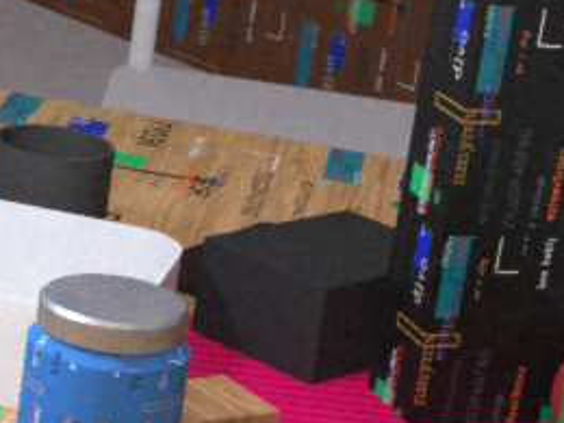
Operator: distance camera the box at 298,293
Measure in feet. Return JSON.
Robot: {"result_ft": 4.2}
Operator: Determine whether the spot at 274,359 is located at a distance greater than 3 feet from the camera. Return JSON.
Robot: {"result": true}
Operator: closest to cam between the spot at 319,393 and the spot at 124,354? Return JSON.
Robot: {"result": "spot at 124,354"}
